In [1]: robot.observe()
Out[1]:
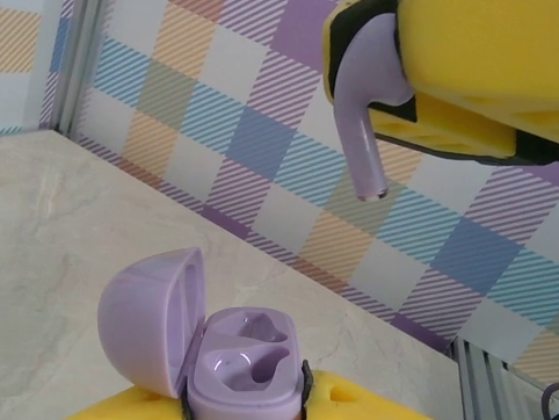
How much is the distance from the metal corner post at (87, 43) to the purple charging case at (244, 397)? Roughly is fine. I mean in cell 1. 31 inches.
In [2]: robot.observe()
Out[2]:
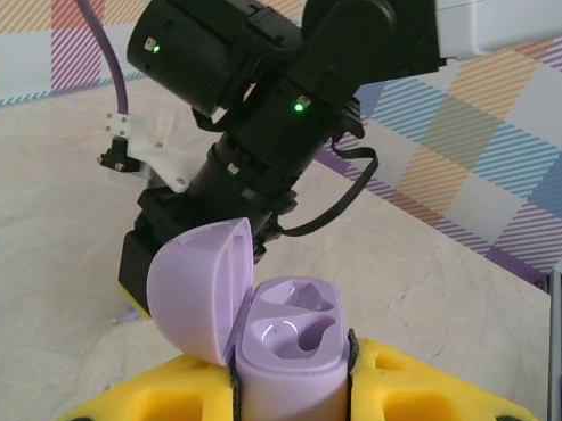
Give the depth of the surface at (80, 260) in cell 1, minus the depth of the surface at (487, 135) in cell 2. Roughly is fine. -7 inches.
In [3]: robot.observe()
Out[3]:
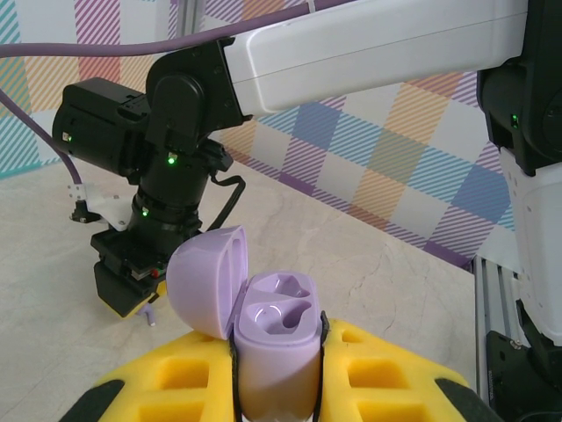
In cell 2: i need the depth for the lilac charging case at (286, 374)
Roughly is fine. 3 inches.
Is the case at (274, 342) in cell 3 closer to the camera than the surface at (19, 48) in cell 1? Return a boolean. True
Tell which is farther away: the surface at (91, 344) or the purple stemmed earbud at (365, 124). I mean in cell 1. The surface at (91, 344).
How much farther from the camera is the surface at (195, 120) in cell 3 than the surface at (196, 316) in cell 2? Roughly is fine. 7 inches.
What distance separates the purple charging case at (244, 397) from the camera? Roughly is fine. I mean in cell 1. 3 inches.
